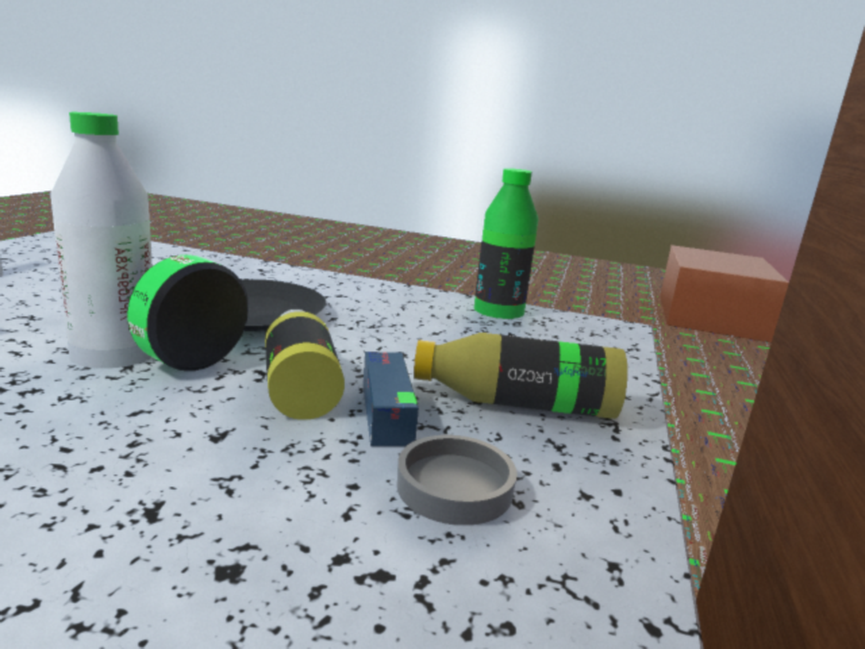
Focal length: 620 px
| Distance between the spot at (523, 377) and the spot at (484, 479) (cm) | 9.7 |
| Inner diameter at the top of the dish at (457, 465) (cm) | 6.0 |
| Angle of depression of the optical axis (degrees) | 19 |
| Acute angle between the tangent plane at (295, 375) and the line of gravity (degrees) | 0 |
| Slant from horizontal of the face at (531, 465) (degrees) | 0 |
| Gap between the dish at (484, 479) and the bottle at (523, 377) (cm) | 6.2 |
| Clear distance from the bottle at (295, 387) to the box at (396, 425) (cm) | 1.6 |
